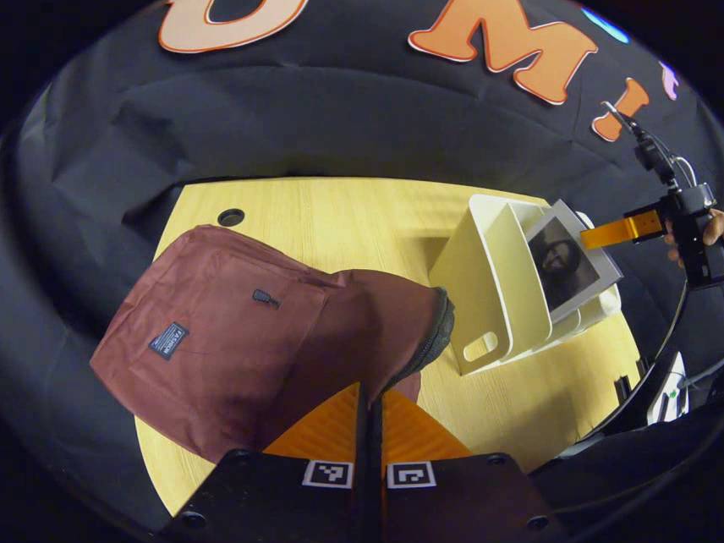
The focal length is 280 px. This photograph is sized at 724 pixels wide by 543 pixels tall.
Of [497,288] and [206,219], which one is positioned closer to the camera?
[497,288]

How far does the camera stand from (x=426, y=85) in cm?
36.0

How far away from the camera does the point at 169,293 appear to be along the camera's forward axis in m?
0.292

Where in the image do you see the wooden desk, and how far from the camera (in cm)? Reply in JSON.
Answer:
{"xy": [331, 217], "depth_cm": 54.7}

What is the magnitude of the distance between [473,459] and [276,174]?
63.9cm

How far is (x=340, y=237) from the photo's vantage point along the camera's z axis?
1.698 feet

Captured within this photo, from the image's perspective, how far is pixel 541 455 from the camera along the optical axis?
0.288 meters

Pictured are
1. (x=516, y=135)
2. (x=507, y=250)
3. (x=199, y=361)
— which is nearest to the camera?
(x=199, y=361)

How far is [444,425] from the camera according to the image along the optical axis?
0.323 metres

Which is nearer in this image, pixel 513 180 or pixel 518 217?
pixel 518 217

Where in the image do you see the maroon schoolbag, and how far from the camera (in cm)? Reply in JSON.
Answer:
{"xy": [229, 336], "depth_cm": 29.7}

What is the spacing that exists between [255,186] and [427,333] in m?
0.579

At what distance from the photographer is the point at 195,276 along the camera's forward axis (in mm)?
314

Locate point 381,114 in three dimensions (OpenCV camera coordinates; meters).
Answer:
(0.035, -0.333, 0.427)

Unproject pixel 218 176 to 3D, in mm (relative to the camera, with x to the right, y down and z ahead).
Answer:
(-326, -249, 522)

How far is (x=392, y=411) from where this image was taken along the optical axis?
0.348ft

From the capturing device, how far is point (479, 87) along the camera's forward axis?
346 mm

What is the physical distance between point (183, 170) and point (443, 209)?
2.042 feet

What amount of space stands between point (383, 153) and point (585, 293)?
494 mm
